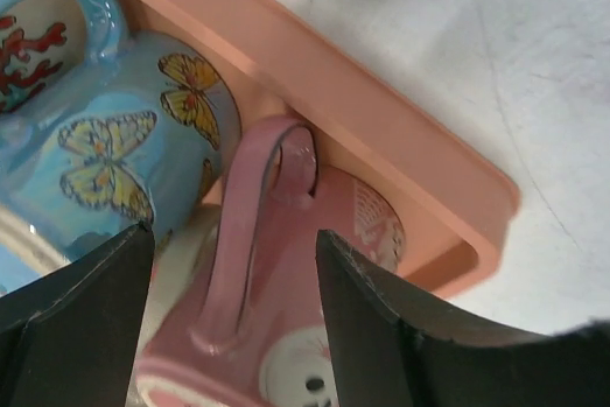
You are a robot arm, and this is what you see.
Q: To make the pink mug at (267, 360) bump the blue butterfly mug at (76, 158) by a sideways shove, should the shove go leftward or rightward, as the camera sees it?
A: leftward
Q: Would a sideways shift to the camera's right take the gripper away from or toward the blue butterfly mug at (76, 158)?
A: away from
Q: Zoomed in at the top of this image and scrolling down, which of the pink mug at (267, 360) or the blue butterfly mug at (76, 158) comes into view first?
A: the blue butterfly mug
